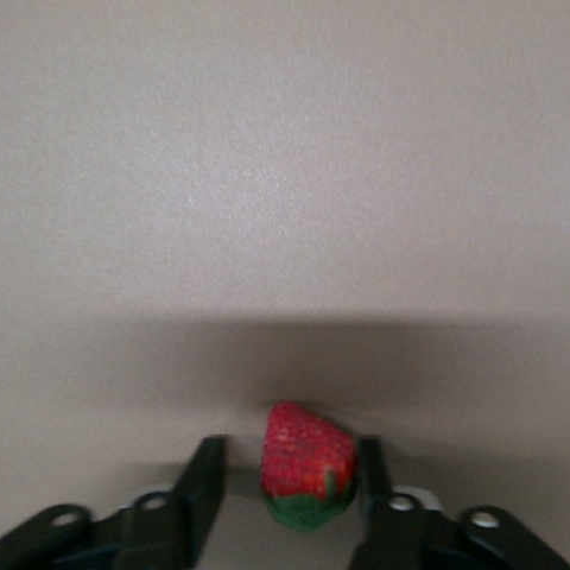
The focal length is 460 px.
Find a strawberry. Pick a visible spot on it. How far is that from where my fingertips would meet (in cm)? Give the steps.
Where the fingertips would meet: pixel (289, 464), depth: about 16.4 cm
Strawberry: pixel (308, 460), depth: about 13.3 cm
Ahead = object depth - fingertip depth = 13.3 - 16.4 = -3.1 cm
Right of the fingertips: about 0.7 cm
Down from the fingertips: about -1.3 cm
Total distance = sqrt(ahead^2 + right^2 + down^2) = sqrt((-3.1)^2 + 0.7^2 + (-1.3)^2) = 3.4 cm
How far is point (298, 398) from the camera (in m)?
0.155
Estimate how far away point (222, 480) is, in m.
0.157
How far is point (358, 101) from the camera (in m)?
0.151
